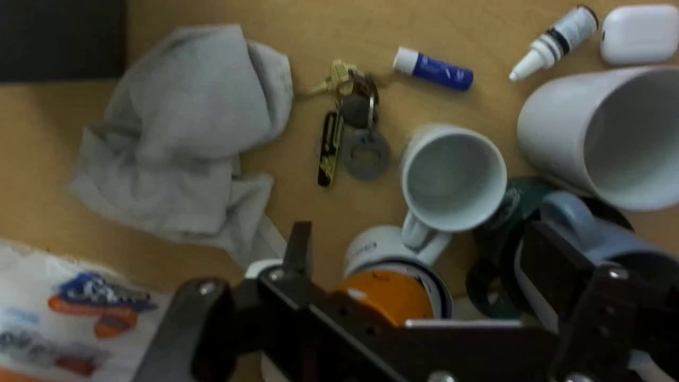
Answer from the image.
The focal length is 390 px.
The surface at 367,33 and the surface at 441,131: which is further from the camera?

the surface at 367,33

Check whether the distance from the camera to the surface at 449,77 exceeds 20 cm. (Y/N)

Y

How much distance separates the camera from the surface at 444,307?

31.7 cm

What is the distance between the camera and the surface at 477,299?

35.1 cm

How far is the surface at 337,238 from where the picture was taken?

39.7 cm

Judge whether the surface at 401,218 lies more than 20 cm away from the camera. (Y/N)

Y

